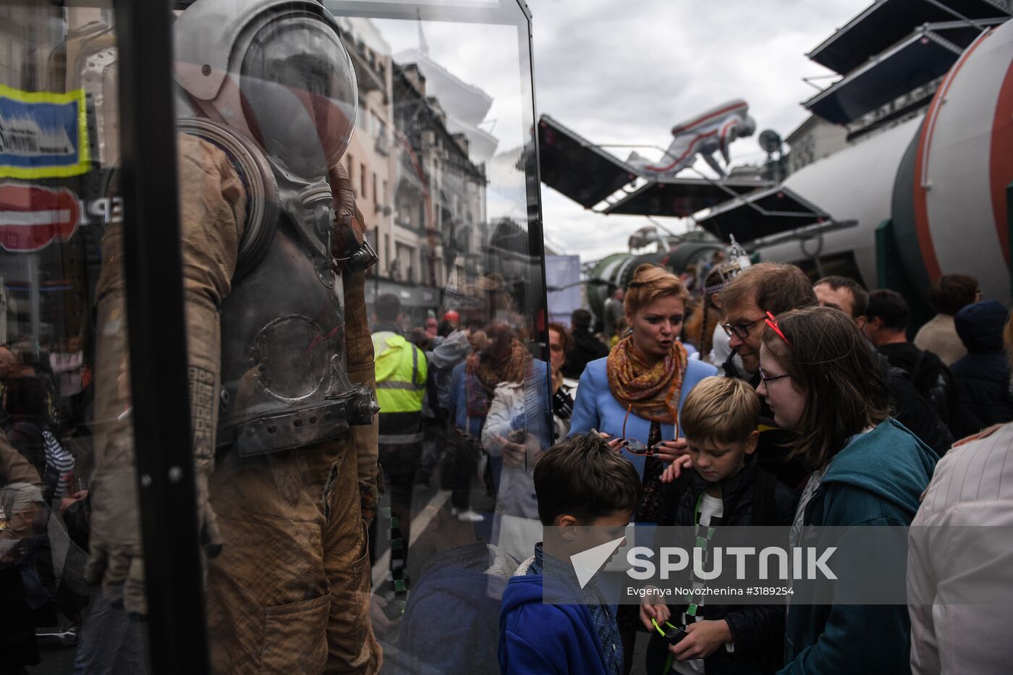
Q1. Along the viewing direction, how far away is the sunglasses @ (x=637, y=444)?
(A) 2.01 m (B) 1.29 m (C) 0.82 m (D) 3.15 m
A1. (D)

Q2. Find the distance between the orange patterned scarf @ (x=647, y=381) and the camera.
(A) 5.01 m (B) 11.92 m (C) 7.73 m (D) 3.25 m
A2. (D)

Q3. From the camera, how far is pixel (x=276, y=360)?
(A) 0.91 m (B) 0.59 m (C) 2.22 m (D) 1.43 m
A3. (C)

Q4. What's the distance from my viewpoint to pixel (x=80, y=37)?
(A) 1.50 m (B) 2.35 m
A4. (B)

